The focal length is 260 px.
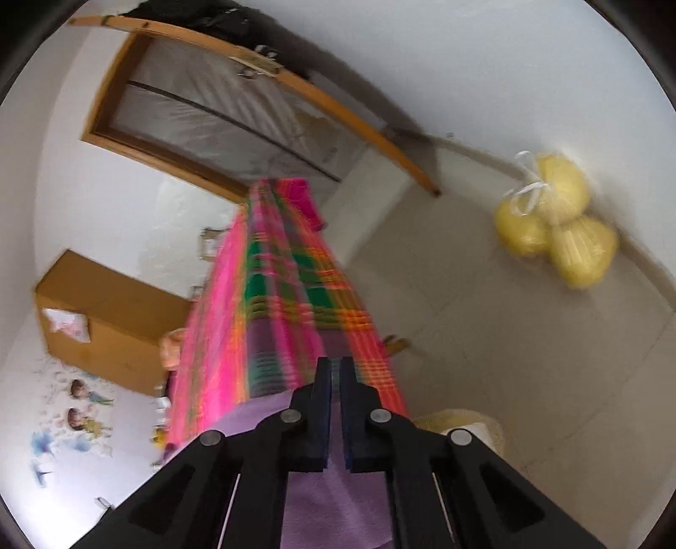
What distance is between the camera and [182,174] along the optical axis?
1356 mm

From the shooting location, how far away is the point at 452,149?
3.446ft

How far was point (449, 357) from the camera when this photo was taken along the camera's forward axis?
808mm

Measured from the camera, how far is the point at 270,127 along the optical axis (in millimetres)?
1552

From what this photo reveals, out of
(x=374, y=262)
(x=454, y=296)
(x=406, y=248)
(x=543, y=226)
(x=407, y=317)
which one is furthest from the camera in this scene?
(x=374, y=262)

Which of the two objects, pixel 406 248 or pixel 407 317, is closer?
pixel 407 317

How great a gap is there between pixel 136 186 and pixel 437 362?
2.073 metres

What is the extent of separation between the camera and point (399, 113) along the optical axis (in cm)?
105.0

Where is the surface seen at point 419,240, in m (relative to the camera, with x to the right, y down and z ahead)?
(0.384, -0.252, 1.128)

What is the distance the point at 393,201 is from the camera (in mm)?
1400

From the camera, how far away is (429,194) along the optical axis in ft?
3.817

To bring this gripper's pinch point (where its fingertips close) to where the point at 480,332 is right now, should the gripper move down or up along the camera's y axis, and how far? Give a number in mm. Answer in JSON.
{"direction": "down", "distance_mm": 84}

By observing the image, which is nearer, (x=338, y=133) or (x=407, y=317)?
(x=407, y=317)

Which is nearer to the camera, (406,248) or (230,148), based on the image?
(406,248)

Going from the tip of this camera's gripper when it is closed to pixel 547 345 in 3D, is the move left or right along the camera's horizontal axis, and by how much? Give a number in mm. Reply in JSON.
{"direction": "right", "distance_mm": 590}

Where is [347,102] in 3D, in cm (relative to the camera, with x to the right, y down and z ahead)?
(7.5, -121.2, 129.6)

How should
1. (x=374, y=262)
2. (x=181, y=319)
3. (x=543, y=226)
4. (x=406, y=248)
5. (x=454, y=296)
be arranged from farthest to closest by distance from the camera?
(x=181, y=319) > (x=374, y=262) > (x=406, y=248) > (x=454, y=296) > (x=543, y=226)

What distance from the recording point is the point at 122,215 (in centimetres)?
138.1

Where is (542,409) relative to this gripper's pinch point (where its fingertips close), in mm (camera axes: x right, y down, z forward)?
(554, 268, 349)

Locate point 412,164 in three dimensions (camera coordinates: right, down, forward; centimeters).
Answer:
(31.6, -53.4, 92.7)

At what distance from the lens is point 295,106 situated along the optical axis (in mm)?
1487

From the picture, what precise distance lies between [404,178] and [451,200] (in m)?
0.464

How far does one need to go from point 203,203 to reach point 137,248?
689 mm

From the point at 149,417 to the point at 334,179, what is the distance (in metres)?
2.578

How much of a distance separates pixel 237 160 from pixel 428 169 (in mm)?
1334

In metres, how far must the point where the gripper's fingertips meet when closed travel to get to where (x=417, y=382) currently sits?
0.844

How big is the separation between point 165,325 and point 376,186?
1805 millimetres
